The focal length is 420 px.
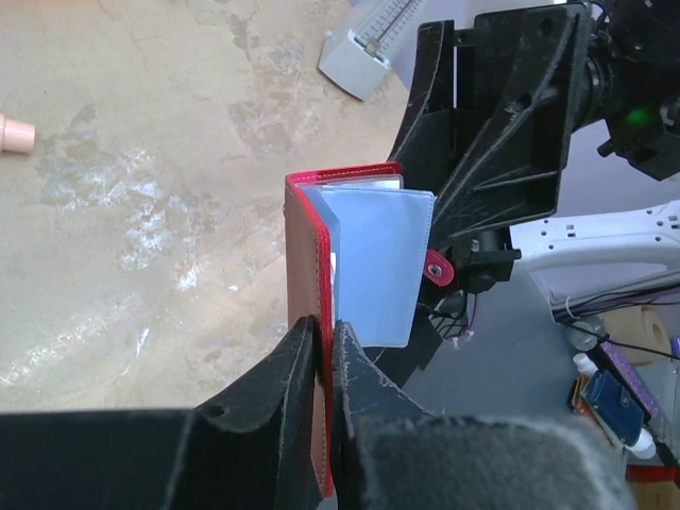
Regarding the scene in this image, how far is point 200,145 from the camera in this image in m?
0.464

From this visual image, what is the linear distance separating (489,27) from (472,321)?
49.2 cm

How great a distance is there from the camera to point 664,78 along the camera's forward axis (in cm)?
25.4

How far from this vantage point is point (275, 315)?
1.485 ft

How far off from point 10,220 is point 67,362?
0.412 feet

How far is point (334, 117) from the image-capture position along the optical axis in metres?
0.614

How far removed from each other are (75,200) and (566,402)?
2.598 feet

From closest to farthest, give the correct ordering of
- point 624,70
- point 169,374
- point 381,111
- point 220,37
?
point 624,70
point 169,374
point 220,37
point 381,111

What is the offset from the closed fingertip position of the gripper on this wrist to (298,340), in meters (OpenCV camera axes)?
(-0.005, -0.002, -0.032)

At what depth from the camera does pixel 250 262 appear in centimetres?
45.4

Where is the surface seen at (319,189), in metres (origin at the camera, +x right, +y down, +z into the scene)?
(-0.013, -0.031, 0.189)

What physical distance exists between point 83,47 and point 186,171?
0.158 m

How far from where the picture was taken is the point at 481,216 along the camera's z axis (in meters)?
0.218

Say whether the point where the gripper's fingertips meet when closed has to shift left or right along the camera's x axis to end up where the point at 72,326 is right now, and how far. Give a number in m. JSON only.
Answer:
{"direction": "left", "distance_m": 0.217}

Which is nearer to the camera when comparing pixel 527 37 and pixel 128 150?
pixel 527 37

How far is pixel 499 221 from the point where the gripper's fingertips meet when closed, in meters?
0.124

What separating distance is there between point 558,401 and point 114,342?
695 millimetres

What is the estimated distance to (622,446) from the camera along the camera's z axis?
0.717 m

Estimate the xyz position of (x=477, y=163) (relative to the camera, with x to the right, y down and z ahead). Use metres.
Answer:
(0.064, -0.046, 0.201)

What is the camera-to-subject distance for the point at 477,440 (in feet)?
0.103

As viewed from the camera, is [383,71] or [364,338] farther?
[383,71]

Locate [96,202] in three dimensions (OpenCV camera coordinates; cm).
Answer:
(-23.1, -5.2, 37.8)

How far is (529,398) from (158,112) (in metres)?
0.670

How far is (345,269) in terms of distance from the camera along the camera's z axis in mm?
204

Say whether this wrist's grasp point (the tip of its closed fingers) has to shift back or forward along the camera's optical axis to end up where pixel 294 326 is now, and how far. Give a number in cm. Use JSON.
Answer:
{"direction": "back", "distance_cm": 1.8}

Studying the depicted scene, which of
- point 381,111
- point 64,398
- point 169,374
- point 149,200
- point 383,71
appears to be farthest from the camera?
point 381,111

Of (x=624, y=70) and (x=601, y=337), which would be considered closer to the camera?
(x=624, y=70)
